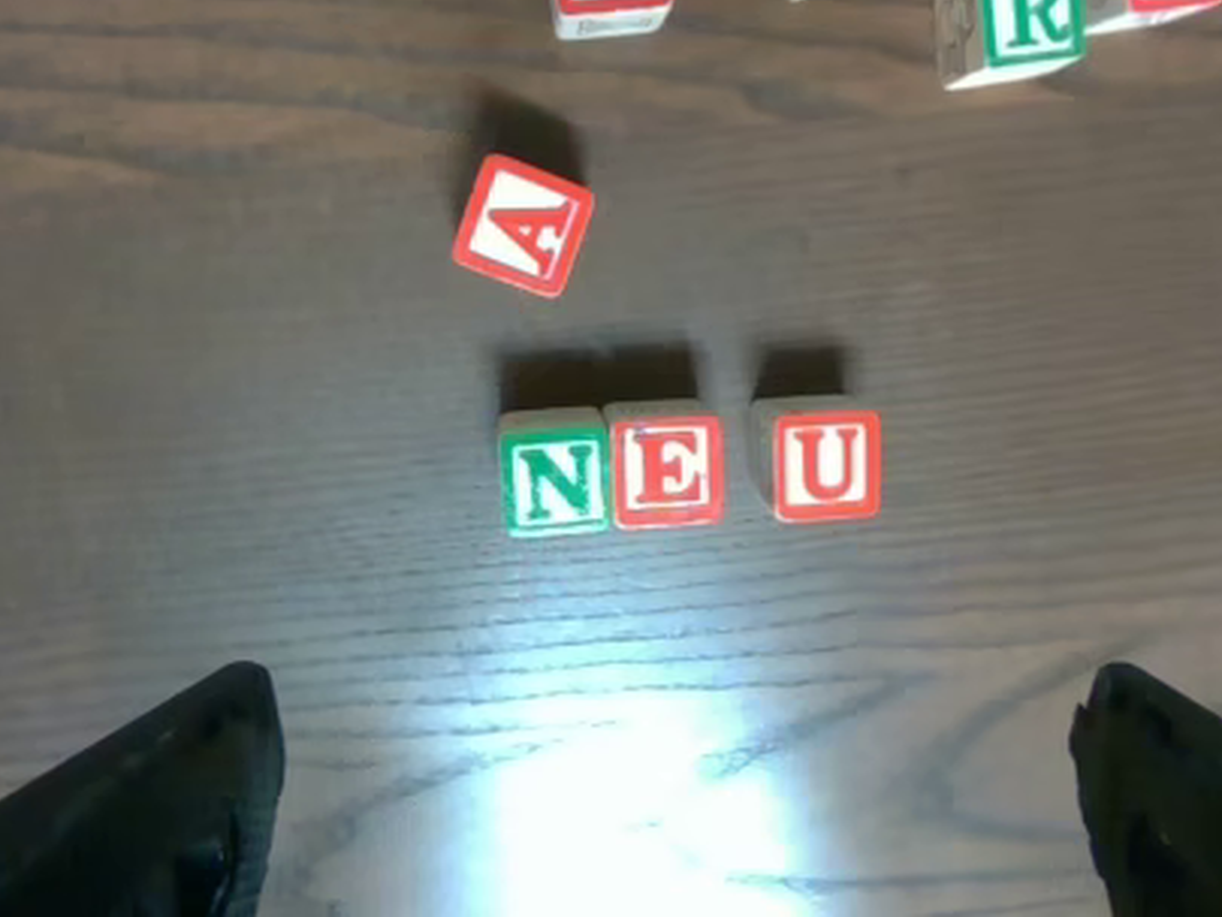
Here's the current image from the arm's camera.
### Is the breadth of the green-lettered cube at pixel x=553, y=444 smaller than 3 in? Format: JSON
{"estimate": true}

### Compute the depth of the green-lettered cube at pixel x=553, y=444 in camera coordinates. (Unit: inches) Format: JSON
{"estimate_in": 10.3}

